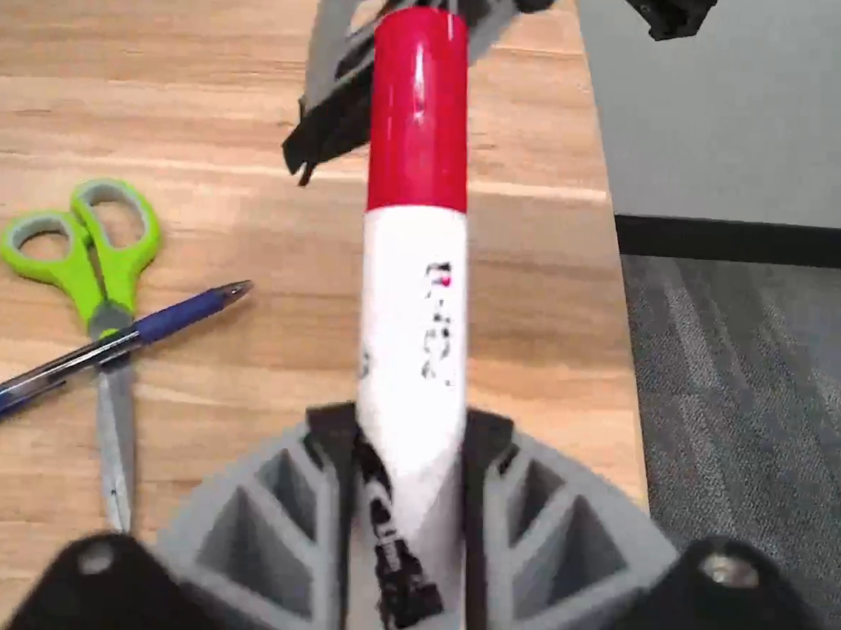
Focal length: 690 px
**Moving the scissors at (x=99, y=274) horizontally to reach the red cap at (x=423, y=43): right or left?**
right

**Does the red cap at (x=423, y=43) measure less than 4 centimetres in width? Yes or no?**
yes

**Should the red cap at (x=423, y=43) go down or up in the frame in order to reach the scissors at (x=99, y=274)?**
down

